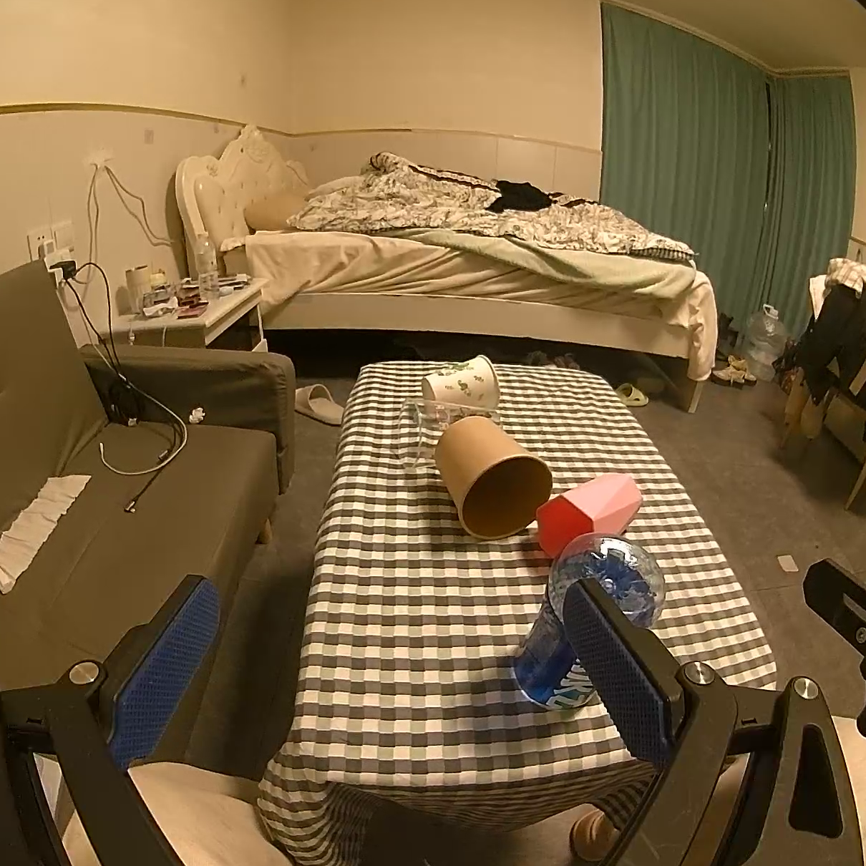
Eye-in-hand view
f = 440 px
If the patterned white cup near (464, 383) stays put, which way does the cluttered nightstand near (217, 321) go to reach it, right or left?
right
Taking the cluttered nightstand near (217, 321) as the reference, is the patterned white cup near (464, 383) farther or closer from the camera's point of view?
closer
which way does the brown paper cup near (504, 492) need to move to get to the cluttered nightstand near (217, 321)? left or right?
left
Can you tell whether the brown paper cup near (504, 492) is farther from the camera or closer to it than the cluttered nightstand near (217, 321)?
closer
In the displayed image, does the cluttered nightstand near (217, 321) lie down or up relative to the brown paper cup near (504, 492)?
up
